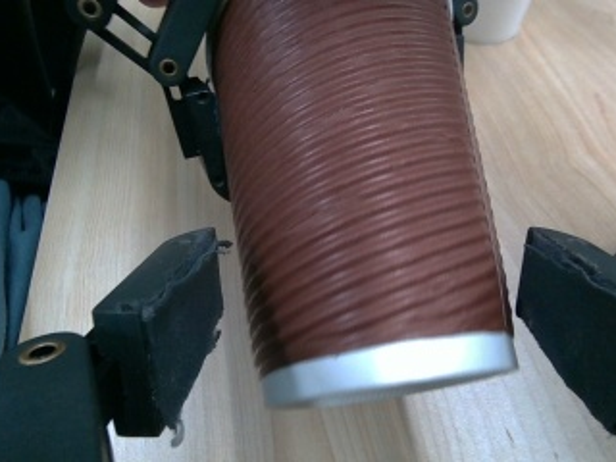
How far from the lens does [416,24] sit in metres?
0.102

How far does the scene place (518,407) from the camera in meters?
0.163

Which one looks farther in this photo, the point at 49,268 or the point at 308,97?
the point at 49,268

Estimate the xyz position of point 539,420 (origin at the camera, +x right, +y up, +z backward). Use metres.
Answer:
(0.092, -0.075, -0.159)

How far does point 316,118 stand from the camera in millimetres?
96

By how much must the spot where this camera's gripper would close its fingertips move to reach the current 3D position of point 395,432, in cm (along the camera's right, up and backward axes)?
(1.9, -7.2, -5.3)

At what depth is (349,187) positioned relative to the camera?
0.091m

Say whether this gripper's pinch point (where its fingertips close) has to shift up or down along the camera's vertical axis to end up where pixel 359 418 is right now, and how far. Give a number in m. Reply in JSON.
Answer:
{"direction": "down", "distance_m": 0.068}

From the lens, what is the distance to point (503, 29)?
0.292 metres

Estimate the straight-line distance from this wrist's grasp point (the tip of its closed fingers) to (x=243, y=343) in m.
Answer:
0.104

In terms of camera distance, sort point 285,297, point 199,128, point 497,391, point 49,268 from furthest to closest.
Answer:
point 49,268
point 497,391
point 199,128
point 285,297

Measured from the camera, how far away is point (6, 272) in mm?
234

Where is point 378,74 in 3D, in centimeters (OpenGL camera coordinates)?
(1.6, 3.6, -9.5)

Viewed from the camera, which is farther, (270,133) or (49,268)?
(49,268)

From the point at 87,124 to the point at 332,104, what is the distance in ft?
0.866

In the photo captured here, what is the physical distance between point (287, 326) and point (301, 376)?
0.037 ft

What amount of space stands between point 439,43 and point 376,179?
0.145ft

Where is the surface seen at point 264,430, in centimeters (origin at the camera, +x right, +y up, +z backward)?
(-1.7, -8.2, -17.2)

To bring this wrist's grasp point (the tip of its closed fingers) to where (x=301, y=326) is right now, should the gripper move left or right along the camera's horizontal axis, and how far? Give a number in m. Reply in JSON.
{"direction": "left", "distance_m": 0.018}

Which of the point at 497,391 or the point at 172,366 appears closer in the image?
the point at 172,366

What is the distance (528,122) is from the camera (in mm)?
250

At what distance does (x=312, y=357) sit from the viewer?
8.9 centimetres

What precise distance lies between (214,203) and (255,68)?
0.145 m

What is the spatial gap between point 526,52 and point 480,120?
0.081m

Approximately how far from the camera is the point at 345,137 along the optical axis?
90 mm

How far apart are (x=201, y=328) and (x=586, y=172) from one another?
23.1cm

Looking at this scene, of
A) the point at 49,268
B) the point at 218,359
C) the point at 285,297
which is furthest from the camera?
the point at 49,268
